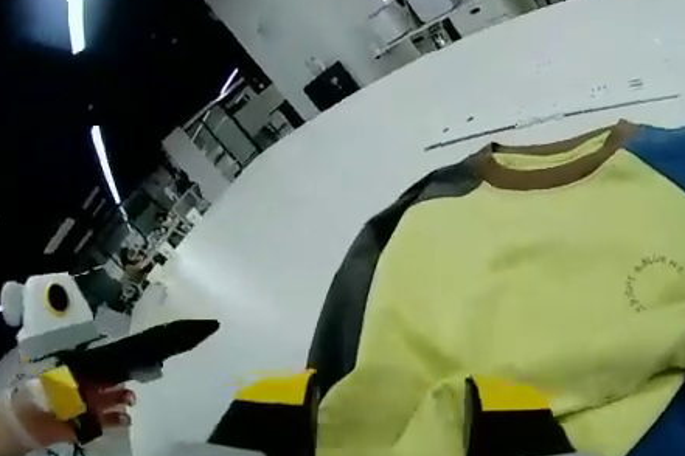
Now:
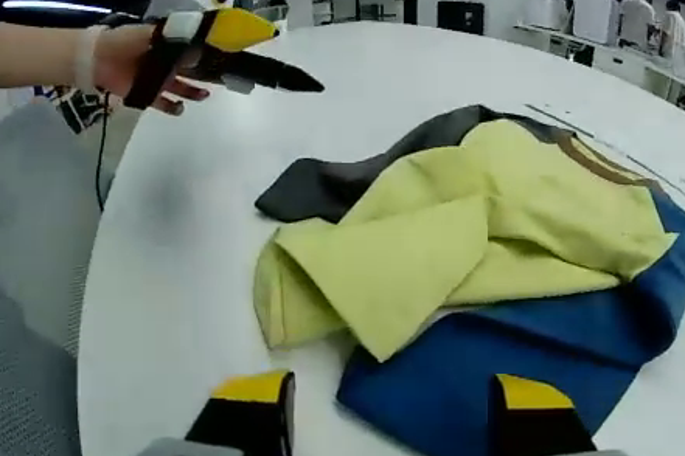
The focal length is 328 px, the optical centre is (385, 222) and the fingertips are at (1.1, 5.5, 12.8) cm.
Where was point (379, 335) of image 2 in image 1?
out of view
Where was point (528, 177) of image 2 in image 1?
[480, 279]
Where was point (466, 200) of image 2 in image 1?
[418, 418]
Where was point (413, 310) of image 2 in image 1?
out of view
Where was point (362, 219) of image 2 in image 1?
out of view
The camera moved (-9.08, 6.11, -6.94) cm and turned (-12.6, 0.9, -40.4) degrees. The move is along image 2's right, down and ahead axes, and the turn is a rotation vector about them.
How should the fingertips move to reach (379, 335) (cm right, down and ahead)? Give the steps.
In image 1: out of view, so can't triangulate
Depth ~ 14.3 cm
Right of the camera ~ -0.3 cm
Down from the camera ~ 5.1 cm
Offset = (right, down, depth) - fingertips = (-0.3, 5.1, 14.3) - (1.1, 5.5, 12.8) = (-1.4, -0.4, 1.5) cm
Between the fingers? no
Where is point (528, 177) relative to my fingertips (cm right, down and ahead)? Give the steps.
In image 1: (480, 279)
Lens distortion: too large to triangulate
Depth ~ 25.2 cm
Right of the camera ~ 11.9 cm
Down from the camera ~ -3.8 cm
Offset = (right, down, depth) - fingertips = (11.9, -3.8, 25.2) - (1.1, 5.5, 12.8) = (10.8, -9.3, 12.4) cm
Between the fingers? no
